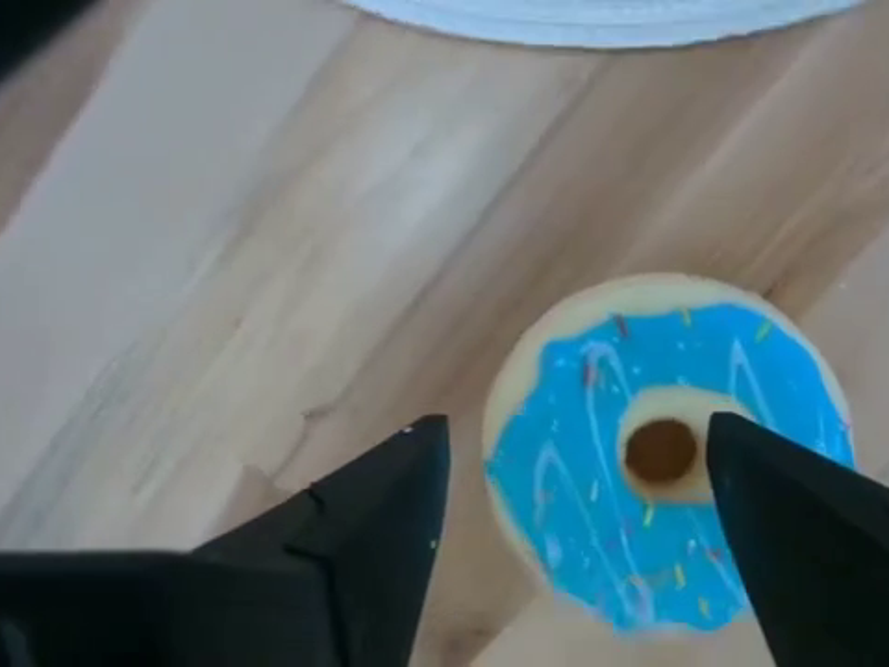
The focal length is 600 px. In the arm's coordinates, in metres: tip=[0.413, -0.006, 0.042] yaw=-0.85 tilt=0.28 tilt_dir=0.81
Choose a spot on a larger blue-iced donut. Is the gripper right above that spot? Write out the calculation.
Larger blue-iced donut: at (663, 464)
Going straight down, the gripper lands at: (579, 426)
Gap right in the image ≈ 0.018 m
Gap up in the image ≈ -0.009 m
Image right, in the arm's axes = (cos(yaw), sin(yaw)) = (cos(-0.85), sin(-0.85)) = (0.660, -0.751)
Image up, in the arm's axes = (-sin(yaw), cos(yaw)) = (0.751, 0.660)
Move = gap right * image right + gap up * image up = 0.018 * (0.660, -0.751) + (-0.009) * (0.751, 0.660) = (0.005, -0.019) m
New position = tip + move = (0.413, -0.006) + (0.005, -0.019) = (0.418, -0.025) m
Length of the move = sqrt(0.005^2 + (-0.019)^2) = 0.01965 m
Lined up (within 0.02 m)? 0.01965 < 0.02, so yes
